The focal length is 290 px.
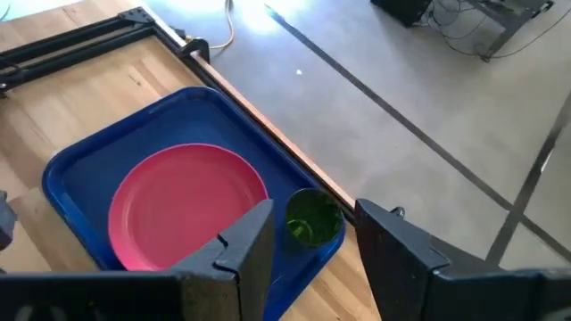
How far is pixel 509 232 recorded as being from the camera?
1663 millimetres

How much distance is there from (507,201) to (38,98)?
2.223 metres

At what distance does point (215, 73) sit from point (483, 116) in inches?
85.29

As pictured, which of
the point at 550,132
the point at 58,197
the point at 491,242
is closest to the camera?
the point at 58,197

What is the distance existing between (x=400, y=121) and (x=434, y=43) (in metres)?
1.053

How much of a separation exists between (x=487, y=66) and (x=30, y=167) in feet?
9.860

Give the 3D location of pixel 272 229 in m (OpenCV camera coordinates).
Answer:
(-0.006, 0.021, 0.091)

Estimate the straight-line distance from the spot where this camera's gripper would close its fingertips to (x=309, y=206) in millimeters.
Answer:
360

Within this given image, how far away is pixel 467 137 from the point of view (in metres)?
1.984

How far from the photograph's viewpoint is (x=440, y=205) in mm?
1657

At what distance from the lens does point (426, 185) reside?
170.5cm

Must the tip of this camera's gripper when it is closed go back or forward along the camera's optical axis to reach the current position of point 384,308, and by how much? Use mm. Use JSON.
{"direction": "back", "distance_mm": 28}

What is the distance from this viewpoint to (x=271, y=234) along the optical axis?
9.0 centimetres

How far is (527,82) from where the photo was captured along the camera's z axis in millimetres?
2450

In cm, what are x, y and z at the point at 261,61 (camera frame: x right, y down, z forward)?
(-20.0, -66.8, 194.0)

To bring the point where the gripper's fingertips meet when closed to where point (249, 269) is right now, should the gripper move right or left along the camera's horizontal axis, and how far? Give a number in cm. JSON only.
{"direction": "left", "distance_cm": 2.0}

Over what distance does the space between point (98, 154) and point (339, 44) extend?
80.09 inches

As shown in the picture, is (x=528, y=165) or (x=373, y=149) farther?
(x=528, y=165)

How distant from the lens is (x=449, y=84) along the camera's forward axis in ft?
7.321

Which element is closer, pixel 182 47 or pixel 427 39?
pixel 182 47

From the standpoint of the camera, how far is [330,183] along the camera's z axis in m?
0.583

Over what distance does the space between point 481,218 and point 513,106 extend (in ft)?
3.790

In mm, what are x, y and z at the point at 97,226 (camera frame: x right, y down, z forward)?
(-314, 106, 464)

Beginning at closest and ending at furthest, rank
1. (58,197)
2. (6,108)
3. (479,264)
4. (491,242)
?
(479,264) < (58,197) < (6,108) < (491,242)

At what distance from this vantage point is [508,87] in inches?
92.99

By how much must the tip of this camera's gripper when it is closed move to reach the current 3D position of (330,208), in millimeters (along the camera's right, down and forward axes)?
(51, 55, 350)

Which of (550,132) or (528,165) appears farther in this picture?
(550,132)
